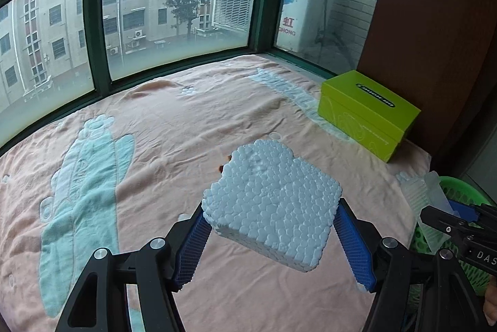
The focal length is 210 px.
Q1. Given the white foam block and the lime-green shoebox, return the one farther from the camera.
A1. lime-green shoebox

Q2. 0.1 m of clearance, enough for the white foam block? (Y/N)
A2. Y

